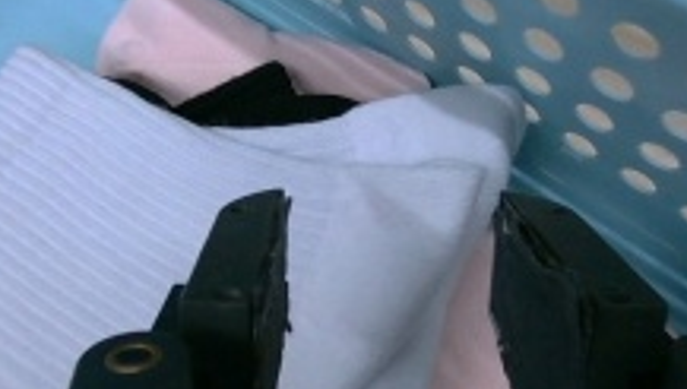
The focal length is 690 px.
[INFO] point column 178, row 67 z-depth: 19.3 cm
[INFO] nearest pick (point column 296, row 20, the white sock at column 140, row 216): The white sock at column 140, row 216
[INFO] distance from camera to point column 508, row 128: 15.0 cm
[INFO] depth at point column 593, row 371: 7.3 cm
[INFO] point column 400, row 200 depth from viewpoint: 14.7 cm
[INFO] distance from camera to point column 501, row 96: 15.3 cm
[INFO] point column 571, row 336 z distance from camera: 7.6 cm
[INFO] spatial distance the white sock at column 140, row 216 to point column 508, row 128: 8.5 cm
